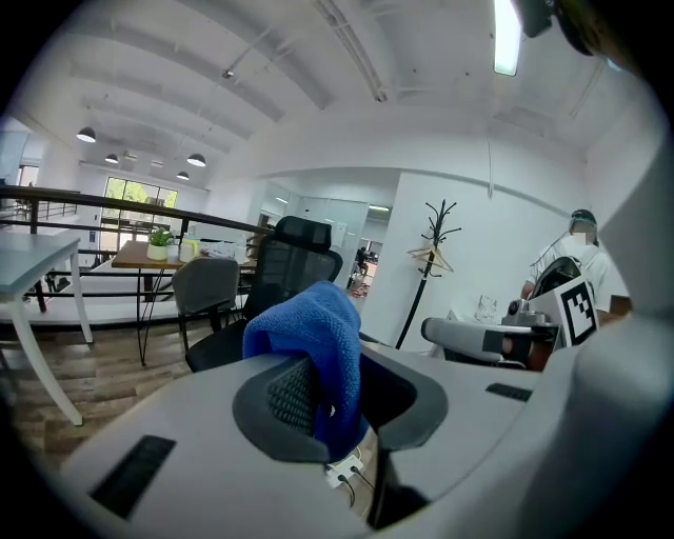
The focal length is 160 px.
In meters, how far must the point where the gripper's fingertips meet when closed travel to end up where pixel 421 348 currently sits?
1.908

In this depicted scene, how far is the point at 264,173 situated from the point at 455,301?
4019 millimetres

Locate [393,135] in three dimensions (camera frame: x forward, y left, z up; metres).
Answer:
(1.668, -0.766, 1.746)

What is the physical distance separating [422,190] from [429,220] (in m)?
0.370

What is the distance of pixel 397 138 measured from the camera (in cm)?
164.0

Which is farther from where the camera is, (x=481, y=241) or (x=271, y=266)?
(x=481, y=241)

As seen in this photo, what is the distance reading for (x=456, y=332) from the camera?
122 mm

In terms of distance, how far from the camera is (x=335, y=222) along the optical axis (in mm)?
4322

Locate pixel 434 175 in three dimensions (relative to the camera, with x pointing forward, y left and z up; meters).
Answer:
(1.478, -1.121, 1.045)

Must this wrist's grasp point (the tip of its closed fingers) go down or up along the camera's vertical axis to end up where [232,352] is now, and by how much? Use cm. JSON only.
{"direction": "down", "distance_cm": 35.6}

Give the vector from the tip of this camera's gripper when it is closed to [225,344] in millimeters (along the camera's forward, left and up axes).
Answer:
(549, 553, -334)

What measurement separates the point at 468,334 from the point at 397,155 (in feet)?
7.246

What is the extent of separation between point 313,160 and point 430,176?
1.803 m

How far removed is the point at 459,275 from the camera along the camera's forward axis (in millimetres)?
1366

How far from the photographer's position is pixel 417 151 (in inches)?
60.03

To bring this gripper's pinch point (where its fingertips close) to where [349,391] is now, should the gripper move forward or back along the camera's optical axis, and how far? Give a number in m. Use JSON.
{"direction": "back", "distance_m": 0.038}

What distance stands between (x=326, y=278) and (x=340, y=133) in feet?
8.131

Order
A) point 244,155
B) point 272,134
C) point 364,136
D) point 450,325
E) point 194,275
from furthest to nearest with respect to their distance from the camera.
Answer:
point 244,155 > point 272,134 > point 364,136 > point 194,275 > point 450,325

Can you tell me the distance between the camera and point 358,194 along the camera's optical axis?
3941 millimetres

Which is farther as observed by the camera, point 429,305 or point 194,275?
point 429,305

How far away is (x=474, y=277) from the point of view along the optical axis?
128.7cm

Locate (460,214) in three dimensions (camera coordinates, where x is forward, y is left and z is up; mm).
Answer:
(1357, -1305, 556)

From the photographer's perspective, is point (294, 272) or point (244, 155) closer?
point (294, 272)

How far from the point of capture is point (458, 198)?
4.458ft

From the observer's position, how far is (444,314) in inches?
56.18

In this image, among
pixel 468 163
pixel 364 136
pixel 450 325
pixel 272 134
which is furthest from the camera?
pixel 272 134

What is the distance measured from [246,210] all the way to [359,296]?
337.6cm
